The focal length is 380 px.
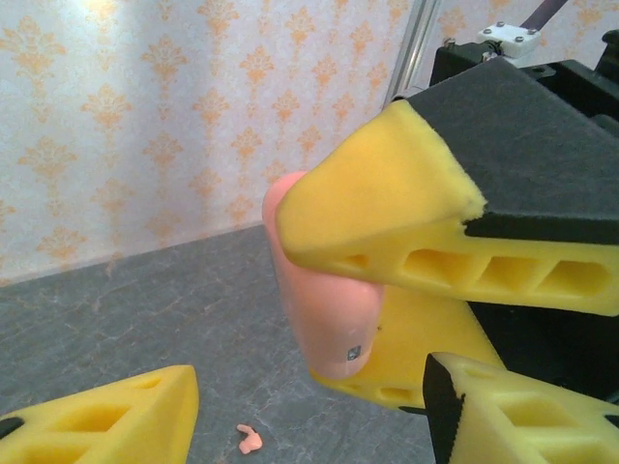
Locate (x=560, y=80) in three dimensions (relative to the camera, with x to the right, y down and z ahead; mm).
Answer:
(66, -39, 97)

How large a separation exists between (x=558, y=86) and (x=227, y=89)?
53.0 centimetres

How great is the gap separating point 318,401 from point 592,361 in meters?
0.375

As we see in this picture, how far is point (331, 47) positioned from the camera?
64.7cm

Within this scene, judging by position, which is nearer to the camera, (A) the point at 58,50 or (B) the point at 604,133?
(B) the point at 604,133

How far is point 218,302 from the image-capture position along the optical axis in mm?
537

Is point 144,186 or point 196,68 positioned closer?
point 196,68

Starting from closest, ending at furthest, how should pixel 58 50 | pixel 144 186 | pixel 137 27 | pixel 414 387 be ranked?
1. pixel 414 387
2. pixel 58 50
3. pixel 137 27
4. pixel 144 186

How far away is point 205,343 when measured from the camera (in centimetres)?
47.3

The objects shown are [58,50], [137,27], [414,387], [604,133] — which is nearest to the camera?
[604,133]

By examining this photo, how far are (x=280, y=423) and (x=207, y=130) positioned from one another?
1.371ft

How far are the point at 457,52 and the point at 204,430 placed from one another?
1.290 feet

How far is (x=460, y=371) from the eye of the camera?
0.260ft

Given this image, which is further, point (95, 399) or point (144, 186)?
point (144, 186)

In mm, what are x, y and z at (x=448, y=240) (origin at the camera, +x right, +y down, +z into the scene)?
(24, 1, 63)

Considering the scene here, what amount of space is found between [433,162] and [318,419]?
1.360ft

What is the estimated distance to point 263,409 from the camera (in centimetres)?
41.6

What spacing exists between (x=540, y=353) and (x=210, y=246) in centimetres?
57.9

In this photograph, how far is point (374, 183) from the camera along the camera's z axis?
2.80 inches

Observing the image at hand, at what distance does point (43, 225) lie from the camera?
0.491m

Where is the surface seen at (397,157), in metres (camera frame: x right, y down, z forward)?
(0.017, -0.014, 0.071)

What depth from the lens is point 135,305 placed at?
0.501m

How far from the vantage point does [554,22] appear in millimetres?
587
